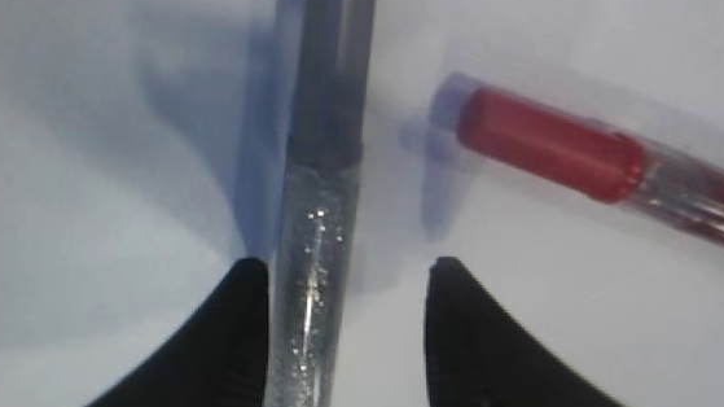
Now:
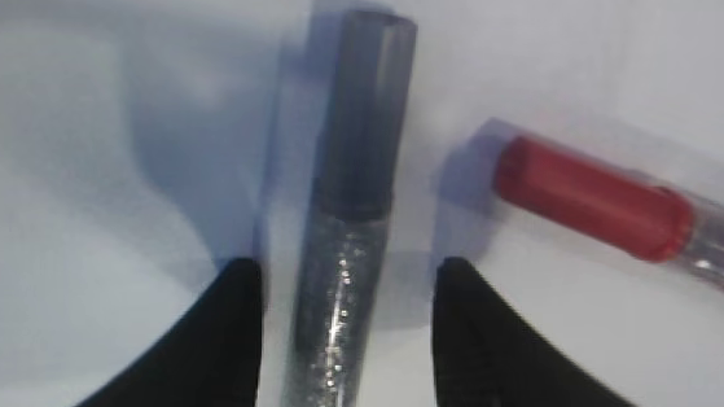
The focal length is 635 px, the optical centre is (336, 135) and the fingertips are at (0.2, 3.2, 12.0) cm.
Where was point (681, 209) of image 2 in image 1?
[634, 151]
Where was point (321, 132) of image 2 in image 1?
[293, 90]
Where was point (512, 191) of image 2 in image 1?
[475, 139]
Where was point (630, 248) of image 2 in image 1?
[587, 189]
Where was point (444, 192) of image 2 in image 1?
[414, 144]
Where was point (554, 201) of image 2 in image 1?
[516, 148]
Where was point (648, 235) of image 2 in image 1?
[603, 176]
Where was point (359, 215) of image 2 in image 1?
[330, 164]
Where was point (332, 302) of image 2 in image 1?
[308, 260]
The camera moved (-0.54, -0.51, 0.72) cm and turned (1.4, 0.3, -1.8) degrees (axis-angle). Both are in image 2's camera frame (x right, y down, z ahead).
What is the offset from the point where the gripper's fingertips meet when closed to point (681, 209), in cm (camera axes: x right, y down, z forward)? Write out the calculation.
In image 1: (634, 151)
Lens distortion: small
Corrected for the turn = (634, 151) rotated by (-1.4, -0.3, 1.8) degrees = (629, 176)
Disparity in x = 629 - 681 = -52 px
Pixels from centre = 629 - 336 = 293 px
Depth = (focal length · move right - pixels from centre · move ahead) / disparity = (635 · (-0.54) - 293 · 0.72) / (-52) = (-342.9 - 210.96) / (-52) = -553.86 / (-52) = 10.7 cm
Right of the camera = (x - centre x) · depth / focal length = (681 - 336) · 10.7 / 635 = 5.8 cm
Down from the camera = (y - centre y) · depth / focal length = (209 - 135) · 10.7 / 635 = 1.2 cm
Offset = (right, down, depth) - fingertips = (5.8, 1.2, 10.7) - (0.2, 3.2, 12.0) = (5.6, -2.0, -1.3) cm
Is that point where the fingertips would close? no
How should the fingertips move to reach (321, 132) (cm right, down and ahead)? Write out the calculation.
In image 1: (293, 90)
Lens distortion: small
Corrected for the turn = (293, 90) rotated by (-1.4, -0.3, 1.8) degrees = (291, 104)
Disparity in x = 291 - 321 = -30 px
Pixels from centre = 291 - 336 = -45 px
Depth = (focal length · move right - pixels from centre · move ahead) / disparity = (635 · (-0.54) - (-45) · 0.72) / (-30) = (-342.9 - (-32.4)) / (-30) = -310.5 / (-30) = 10.3 cm
Right of the camera = (x - centre x) · depth / focal length = (321 - 336) · 10.3 / 635 = -0.2 cm
Down from the camera = (y - centre y) · depth / focal length = (132 - 135) · 10.3 / 635 = 0.0 cm
Offset = (right, down, depth) - fingertips = (-0.2, 0.0, 10.3) - (0.2, 3.2, 12.0) = (-0.4, -3.2, -1.7) cm
Is that point where the fingertips would close? no
